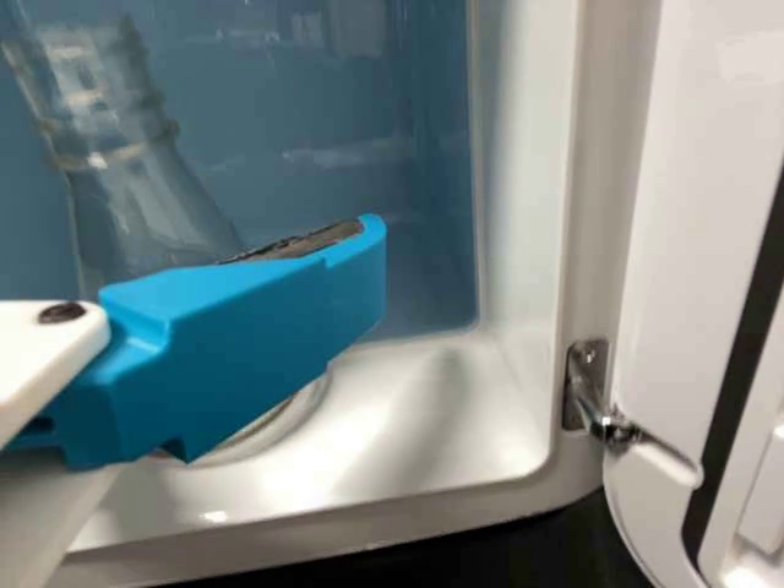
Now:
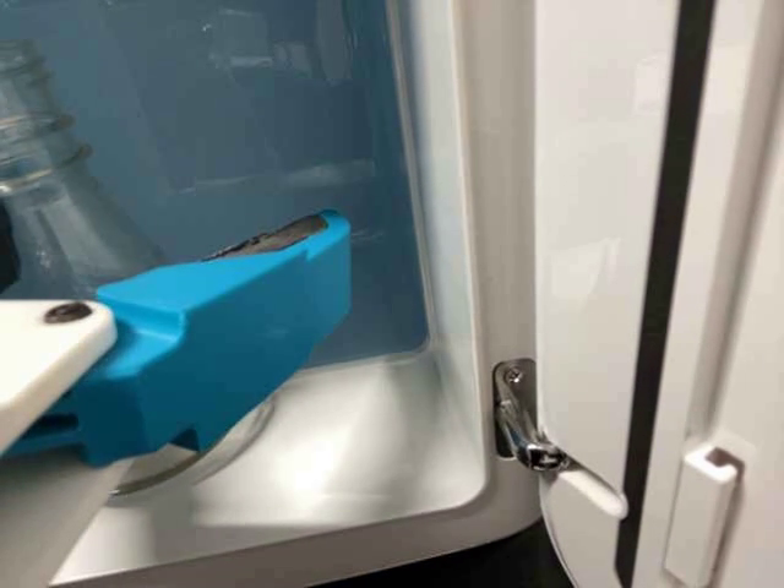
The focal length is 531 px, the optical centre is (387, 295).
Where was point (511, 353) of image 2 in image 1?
[587, 333]
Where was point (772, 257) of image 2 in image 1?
out of view
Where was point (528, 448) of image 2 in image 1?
[603, 423]
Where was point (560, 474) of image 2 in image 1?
[630, 447]
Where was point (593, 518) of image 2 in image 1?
[662, 488]
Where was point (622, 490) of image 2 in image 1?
[700, 461]
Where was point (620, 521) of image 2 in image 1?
[693, 490]
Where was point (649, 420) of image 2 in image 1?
[740, 397]
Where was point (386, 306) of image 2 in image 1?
[436, 286]
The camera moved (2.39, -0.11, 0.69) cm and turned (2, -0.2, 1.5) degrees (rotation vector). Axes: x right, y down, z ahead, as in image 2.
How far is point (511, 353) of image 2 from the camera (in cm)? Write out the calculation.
Match in image 1: (587, 333)
Lens distortion: small
Corrected for the turn = (587, 333) rotated by (-2, 0.2, -1.5) degrees = (591, 346)
Parallax in x = 591 - 511 = 80 px
Pixels from centre = 591 - 387 = 204 px
Depth = (focal length * move right - pixels from centre * move ahead) / parallax = (531 * 2.39 - 204 * 0.69) / 80 = (1269.09 - 140.76) / 80 = 1128.33 / 80 = 14.1 cm
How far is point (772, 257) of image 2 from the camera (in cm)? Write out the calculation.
Match in image 1: out of view, so can't triangulate
Estimated depth: about 8.0 cm
